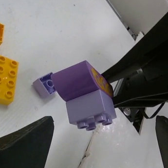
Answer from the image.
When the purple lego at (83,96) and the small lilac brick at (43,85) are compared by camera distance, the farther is the small lilac brick.
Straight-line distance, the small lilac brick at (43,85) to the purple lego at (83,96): 17.5 cm.
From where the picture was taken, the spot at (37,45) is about 36.2 cm away.
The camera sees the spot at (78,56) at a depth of 42.5 cm.
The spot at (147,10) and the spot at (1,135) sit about 61.7 cm from each other.
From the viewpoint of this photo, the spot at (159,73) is 18.9 cm away.
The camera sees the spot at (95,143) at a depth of 35.6 cm.
